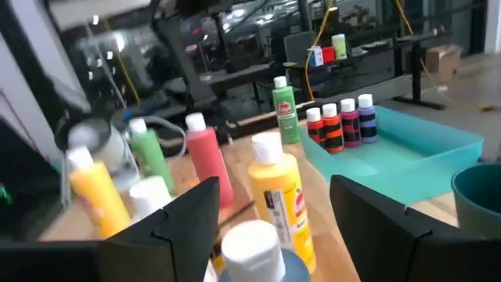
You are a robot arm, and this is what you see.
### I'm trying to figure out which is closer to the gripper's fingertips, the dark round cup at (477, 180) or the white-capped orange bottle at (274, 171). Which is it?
the white-capped orange bottle

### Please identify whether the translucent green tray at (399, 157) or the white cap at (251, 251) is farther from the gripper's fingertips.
the translucent green tray

